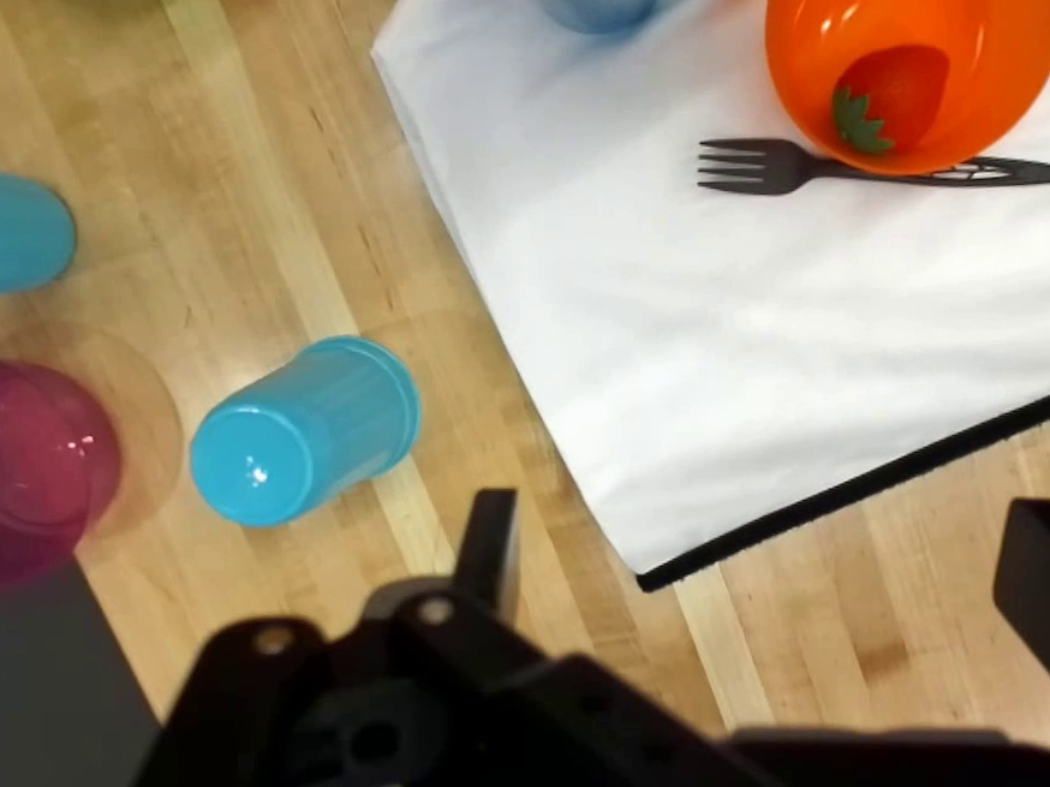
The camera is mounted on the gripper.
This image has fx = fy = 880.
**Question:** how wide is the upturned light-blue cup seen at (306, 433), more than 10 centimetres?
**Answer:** nope

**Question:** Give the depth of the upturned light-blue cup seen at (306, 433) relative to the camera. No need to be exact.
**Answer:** Looks like 35 centimetres.

